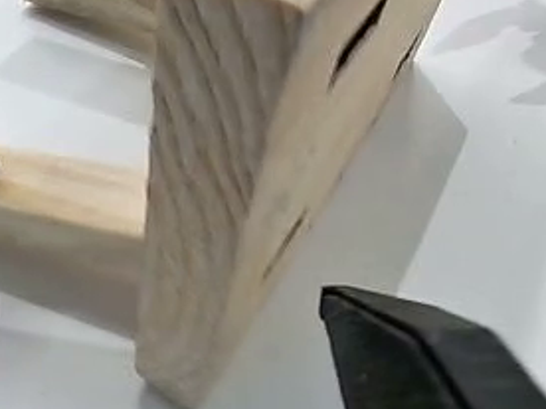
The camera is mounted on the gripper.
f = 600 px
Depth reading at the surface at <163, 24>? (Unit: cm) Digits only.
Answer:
9.4
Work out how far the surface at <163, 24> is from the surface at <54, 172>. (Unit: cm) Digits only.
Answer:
15.2
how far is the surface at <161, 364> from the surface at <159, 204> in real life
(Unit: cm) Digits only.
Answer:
6.3
